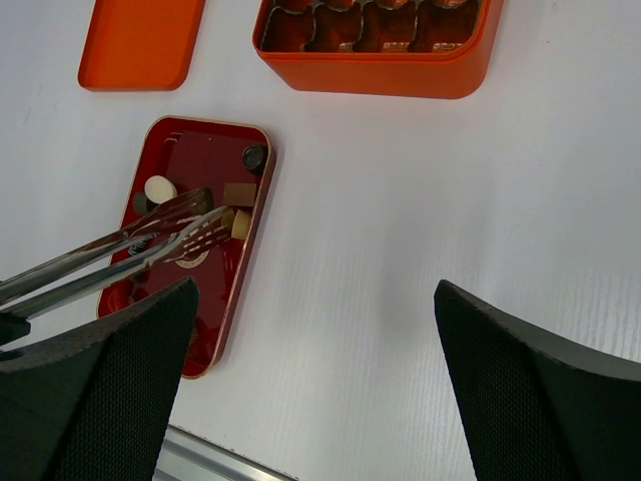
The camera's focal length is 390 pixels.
The red tray at [194, 152] is the goal: which vertical direction on screen gets the orange box at [388, 60] there?
down
With respect to the camera, is the red tray at [194, 152] moved farther or closer when it's brought to the orange box at [388, 60]?
closer
Horizontally in the image, which side of the red tray at [194, 152] is the gripper on?
right
